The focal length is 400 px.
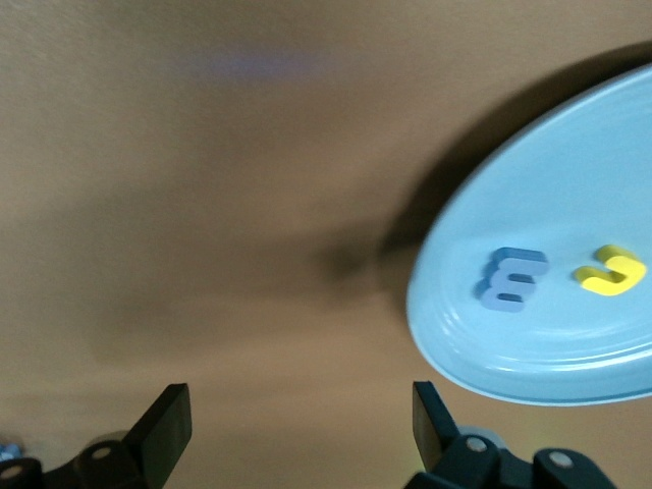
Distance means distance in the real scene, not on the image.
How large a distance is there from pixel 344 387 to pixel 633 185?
0.200m

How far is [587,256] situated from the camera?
0.188 metres

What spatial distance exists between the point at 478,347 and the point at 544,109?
132 mm

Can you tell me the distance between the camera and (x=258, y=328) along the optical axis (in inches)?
9.14

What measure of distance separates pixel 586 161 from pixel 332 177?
4.02 inches

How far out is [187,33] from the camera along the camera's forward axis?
0.134 meters

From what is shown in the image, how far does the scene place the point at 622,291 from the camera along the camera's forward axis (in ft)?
0.663

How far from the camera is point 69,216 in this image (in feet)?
0.601

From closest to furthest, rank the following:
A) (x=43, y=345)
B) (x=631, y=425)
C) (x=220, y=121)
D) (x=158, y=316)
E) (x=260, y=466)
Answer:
(x=220, y=121)
(x=158, y=316)
(x=43, y=345)
(x=631, y=425)
(x=260, y=466)

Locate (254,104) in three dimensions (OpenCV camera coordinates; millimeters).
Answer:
(-28, -54, 149)

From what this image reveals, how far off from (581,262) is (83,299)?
26.3 centimetres

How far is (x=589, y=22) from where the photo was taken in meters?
0.130

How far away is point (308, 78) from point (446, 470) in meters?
0.130

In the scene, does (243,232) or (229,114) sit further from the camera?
(243,232)

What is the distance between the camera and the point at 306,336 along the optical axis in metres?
0.236

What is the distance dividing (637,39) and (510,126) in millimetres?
46

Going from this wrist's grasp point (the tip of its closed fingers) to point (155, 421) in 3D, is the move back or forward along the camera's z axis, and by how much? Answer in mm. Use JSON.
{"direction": "back", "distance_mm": 43}

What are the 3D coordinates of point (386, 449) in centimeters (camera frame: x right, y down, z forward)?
(4.9, 17.2, 33.2)

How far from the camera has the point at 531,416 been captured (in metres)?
0.292

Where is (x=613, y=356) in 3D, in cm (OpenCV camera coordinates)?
(16.4, 6.3, 22.4)

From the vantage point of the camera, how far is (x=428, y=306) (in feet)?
0.626

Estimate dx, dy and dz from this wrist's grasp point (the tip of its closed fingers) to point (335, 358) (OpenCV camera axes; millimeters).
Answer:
(15, 11, 86)

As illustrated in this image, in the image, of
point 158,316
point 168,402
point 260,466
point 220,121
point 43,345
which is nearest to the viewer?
point 168,402

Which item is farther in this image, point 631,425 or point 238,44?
point 631,425

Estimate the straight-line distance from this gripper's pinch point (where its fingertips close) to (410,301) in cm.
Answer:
6.0

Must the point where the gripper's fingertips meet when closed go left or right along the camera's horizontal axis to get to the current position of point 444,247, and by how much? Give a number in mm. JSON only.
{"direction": "right", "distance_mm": 62}

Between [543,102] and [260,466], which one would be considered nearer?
[543,102]
